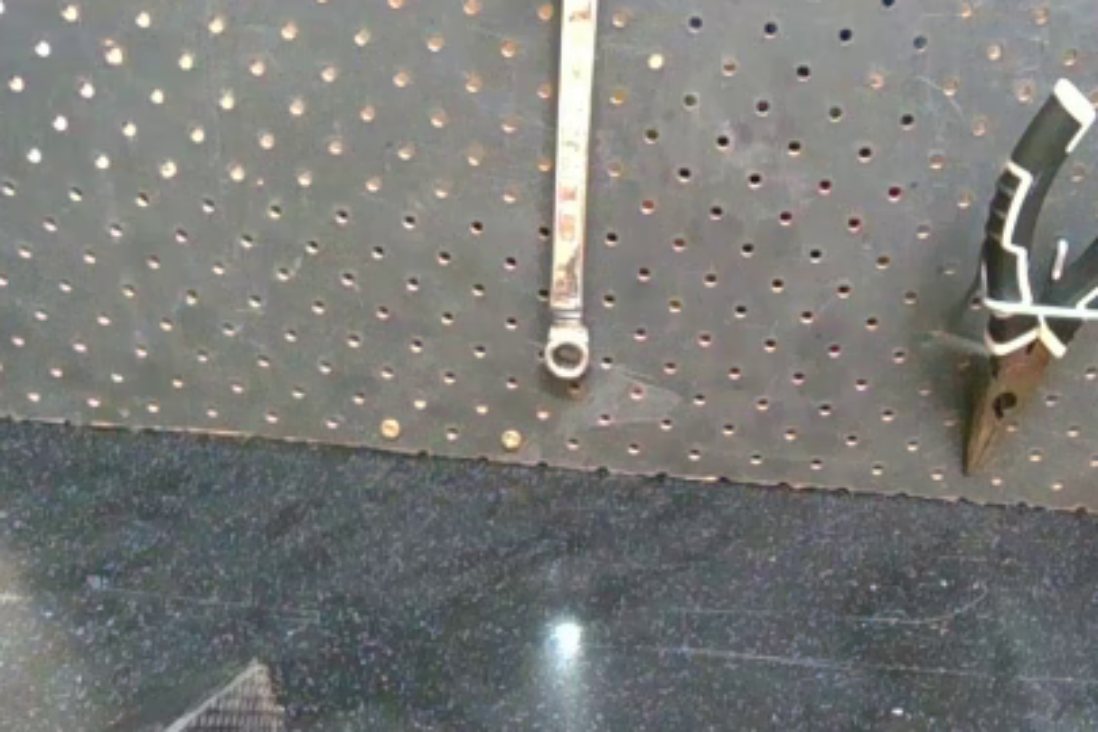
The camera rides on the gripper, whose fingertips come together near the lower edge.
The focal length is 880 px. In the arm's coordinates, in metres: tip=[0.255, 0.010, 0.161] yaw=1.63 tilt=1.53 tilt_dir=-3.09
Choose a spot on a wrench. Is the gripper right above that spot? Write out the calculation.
Wrench: at (570, 145)
Going straight down, the gripper lands: below the image
Gap right in the image ≈ -0.055 m
Gap up in the image ≈ 0.250 m
Image right, in the arm's axes = (cos(yaw), sin(yaw)) = (cos(1.63), sin(1.63)) = (-0.059, 0.998)
Image up, in the arm's axes = (-sin(yaw), cos(yaw)) = (-0.998, -0.059)
Move = gap right · image right + gap up · image up = -0.055 · (-0.059, 0.998) + 0.250 · (-0.998, -0.059) = (-0.246, -0.070) m
Goal = tip + move = (0.255, 0.010) + (-0.246, -0.070) = (0.009, -0.060) m
Length of the move = √((-0.246)² + (-0.070)²) = 0.256 m
Lined up (within 0.02 m)? 0.256 ≥ 0.02, so no
